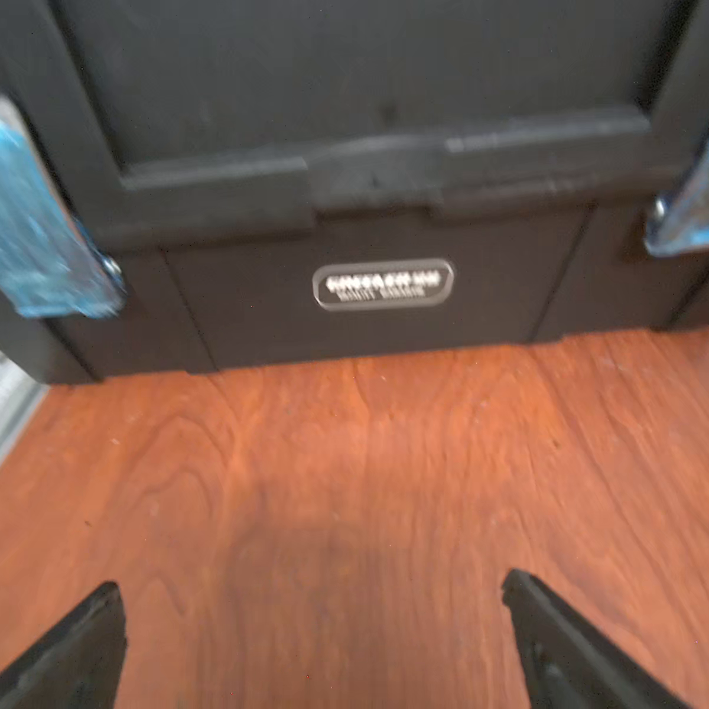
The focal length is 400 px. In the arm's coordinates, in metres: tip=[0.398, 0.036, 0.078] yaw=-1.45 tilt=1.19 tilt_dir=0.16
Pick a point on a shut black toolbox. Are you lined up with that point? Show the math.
Shut black toolbox: pixel (376, 184)
Spot straight below the gripper: (345, 636)
Gap right in the image: about 0.023 m
Gap up in the image: about 0.103 m
Image right, in the arm's axes = (cos(yaw), sin(yaw)) = (cos(-1.45), sin(-1.45)) = (0.121, -0.993)
Image up, in the arm's axes = (-sin(yaw), cos(yaw)) = (0.993, 0.121)
Move = gap right * image right + gap up * image up = 0.023 * (0.121, -0.993) + 0.103 * (0.993, 0.121) = (0.105, -0.010) m
New position = tip + move = (0.398, 0.036) + (0.105, -0.010) = (0.503, 0.026) m
Distance to move = sqrt(0.105^2 + (-0.010)^2) = 0.105 m
Lined up (within 0.02 m)? 0.105 >= 0.02, so no
